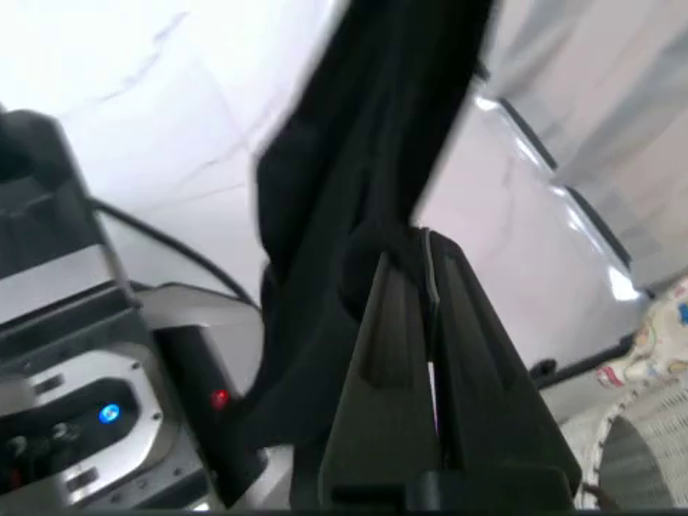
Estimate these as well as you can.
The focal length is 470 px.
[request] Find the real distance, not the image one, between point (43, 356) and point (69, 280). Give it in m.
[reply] roughly 0.083 m
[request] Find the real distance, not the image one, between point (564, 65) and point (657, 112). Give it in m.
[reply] roughly 0.335 m
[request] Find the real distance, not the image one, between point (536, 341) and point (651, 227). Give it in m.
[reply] roughly 0.528 m
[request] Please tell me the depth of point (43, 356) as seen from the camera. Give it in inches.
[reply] roughly 20.2 in
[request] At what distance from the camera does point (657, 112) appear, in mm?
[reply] roughly 1197 mm
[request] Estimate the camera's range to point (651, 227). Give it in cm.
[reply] roughly 131.9 cm
